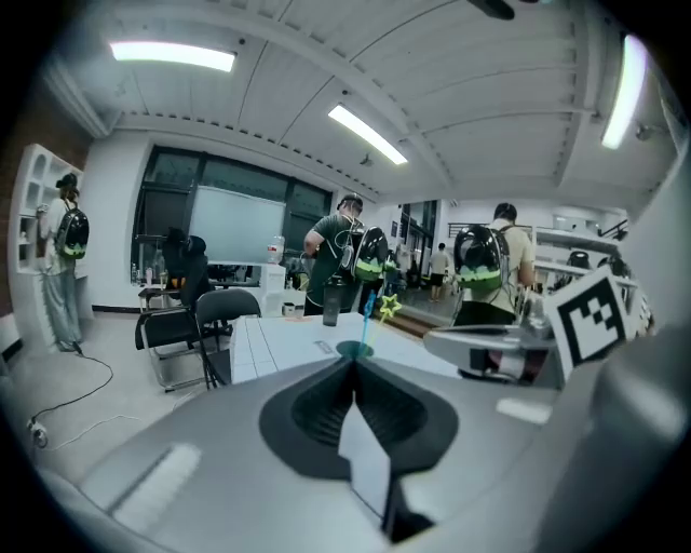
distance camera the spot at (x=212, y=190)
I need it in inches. Looks like 79.0 inches.
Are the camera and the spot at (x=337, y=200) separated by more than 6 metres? no
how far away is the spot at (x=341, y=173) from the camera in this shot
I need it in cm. Its depth is about 308.2 centimetres.
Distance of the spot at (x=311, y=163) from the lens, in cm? Depth: 261.8 centimetres.
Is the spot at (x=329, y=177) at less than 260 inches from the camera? yes
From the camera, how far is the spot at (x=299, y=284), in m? The camera is 3.079 metres from the spot at (x=299, y=284).
